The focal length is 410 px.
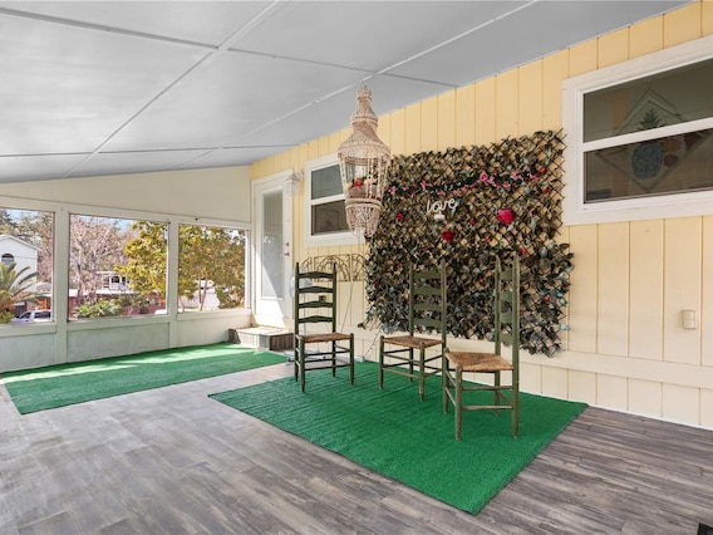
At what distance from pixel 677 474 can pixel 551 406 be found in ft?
3.71

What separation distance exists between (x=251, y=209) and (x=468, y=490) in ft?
19.6

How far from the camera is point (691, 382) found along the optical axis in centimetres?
286

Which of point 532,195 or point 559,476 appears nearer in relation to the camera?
point 559,476

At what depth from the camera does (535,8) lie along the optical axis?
9.17 feet

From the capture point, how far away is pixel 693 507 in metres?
1.89

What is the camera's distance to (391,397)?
143 inches

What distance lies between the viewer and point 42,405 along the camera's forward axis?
3623 mm

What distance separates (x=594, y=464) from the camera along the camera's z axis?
2352mm

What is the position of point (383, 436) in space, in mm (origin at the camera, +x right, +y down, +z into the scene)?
(188, 1156, 2791)

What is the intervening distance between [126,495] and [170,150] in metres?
3.81

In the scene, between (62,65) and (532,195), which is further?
(532,195)

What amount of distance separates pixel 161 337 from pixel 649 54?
21.4ft

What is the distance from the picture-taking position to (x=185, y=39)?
248cm

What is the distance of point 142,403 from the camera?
3.65m

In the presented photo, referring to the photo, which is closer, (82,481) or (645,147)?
(82,481)

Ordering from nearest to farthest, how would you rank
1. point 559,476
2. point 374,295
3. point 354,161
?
point 559,476 < point 354,161 < point 374,295

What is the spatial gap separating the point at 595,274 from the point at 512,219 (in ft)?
2.75

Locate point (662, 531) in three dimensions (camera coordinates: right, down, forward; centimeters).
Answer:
(133, 115, 172)

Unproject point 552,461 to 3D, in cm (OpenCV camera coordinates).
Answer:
(118, 116, 240)

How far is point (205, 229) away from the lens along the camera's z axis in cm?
666

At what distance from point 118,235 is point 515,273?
17.4 ft

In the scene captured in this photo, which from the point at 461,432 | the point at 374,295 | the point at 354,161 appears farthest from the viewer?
the point at 374,295
